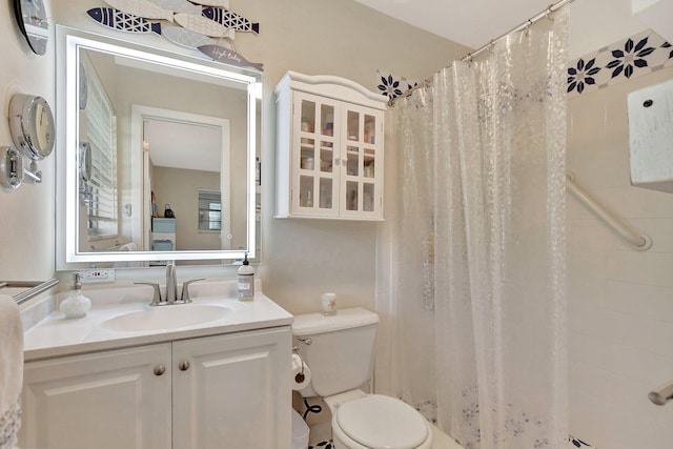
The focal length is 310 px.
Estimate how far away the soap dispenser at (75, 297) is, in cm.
108.9
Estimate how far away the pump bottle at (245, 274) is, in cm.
136.7
